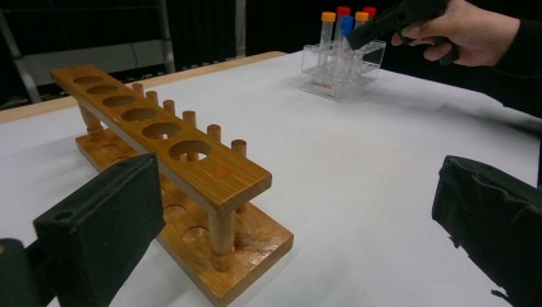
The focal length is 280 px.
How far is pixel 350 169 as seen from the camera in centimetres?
29.4

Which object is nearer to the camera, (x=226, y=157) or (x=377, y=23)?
(x=226, y=157)

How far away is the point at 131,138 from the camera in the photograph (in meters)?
0.164

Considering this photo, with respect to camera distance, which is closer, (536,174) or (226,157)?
(226,157)

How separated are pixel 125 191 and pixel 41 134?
334mm

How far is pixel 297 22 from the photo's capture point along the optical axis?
1.314 metres

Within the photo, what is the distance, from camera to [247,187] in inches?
5.08

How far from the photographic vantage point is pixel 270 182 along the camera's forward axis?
0.142 metres

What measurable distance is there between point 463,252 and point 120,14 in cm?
220.7

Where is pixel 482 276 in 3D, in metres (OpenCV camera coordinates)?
(0.147, 0.085, 0.192)

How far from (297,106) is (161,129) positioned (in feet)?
0.898

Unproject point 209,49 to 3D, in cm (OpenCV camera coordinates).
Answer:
(-56.5, -95.6, 252.5)

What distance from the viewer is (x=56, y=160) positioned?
10.95 inches

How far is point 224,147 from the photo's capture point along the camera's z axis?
0.513 ft

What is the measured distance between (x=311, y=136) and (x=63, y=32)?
6.367 ft

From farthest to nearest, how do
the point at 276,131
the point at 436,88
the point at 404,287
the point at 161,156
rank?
the point at 436,88 > the point at 276,131 > the point at 404,287 > the point at 161,156

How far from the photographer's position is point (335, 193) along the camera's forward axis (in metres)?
0.260
